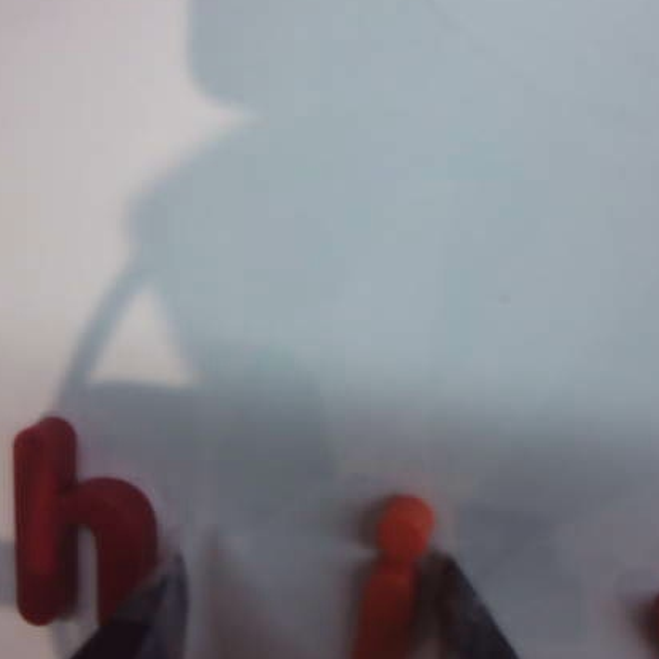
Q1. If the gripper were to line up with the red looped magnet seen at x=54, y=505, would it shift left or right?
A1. left

